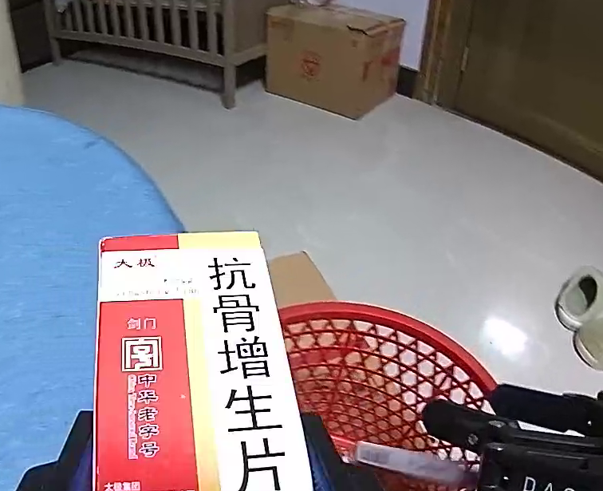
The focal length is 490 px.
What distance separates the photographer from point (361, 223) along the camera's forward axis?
1.46 meters

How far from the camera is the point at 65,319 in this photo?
10.49 inches

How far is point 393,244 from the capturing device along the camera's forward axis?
4.575ft

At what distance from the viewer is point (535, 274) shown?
137.8 centimetres

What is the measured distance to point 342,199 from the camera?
153.7 cm

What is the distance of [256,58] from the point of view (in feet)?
6.48

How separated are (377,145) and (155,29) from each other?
1074mm

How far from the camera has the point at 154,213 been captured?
0.35 m

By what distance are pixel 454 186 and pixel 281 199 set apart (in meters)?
0.64

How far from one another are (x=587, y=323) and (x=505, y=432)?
1.25 metres

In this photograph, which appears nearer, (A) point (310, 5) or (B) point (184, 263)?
(B) point (184, 263)

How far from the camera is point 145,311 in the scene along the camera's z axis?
11.6 cm

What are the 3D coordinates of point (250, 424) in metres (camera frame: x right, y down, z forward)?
(-0.010, 0.038, 0.100)

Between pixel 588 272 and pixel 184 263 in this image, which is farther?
pixel 588 272

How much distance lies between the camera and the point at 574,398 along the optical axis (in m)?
0.23

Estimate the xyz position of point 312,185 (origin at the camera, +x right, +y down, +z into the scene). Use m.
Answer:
(0.038, -0.192, 1.584)

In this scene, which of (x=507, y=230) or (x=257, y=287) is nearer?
(x=257, y=287)

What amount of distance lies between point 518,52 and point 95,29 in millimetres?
1974

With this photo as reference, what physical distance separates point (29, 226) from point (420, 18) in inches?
83.04

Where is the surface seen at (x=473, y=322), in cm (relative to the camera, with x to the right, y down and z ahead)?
(44.7, 18.2, 119.7)

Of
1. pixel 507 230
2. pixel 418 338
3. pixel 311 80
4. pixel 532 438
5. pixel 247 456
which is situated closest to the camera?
pixel 247 456

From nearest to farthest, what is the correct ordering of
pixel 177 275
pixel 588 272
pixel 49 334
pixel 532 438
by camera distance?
pixel 177 275 → pixel 532 438 → pixel 49 334 → pixel 588 272

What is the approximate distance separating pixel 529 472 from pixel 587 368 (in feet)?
3.95
